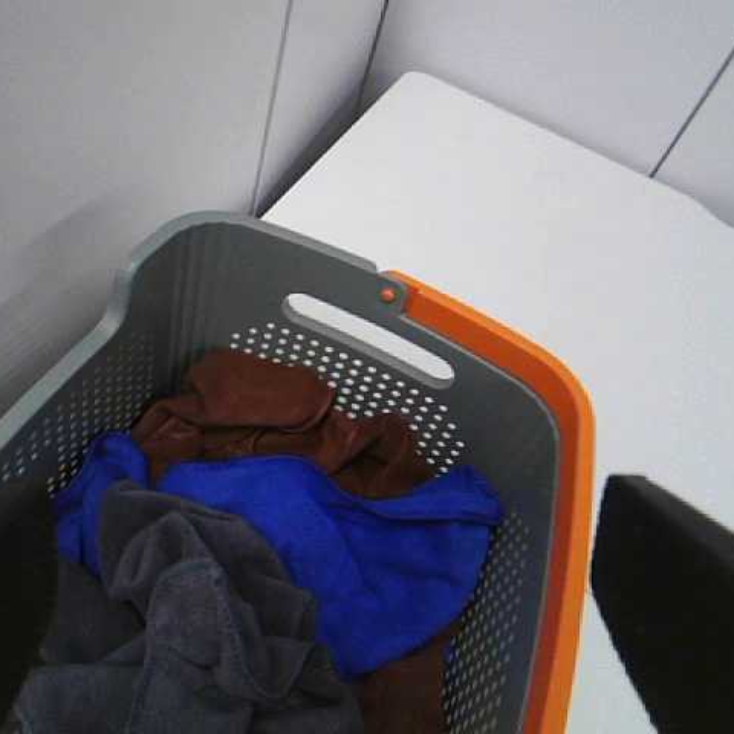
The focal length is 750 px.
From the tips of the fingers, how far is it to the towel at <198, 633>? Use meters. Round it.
roughly 0.26 m
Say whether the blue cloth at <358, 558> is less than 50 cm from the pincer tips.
yes
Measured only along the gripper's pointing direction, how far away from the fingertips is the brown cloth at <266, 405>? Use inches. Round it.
roughly 13 in
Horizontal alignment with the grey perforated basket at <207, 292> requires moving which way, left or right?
left
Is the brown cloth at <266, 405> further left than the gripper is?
yes
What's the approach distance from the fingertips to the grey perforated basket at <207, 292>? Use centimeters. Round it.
roughly 36 cm
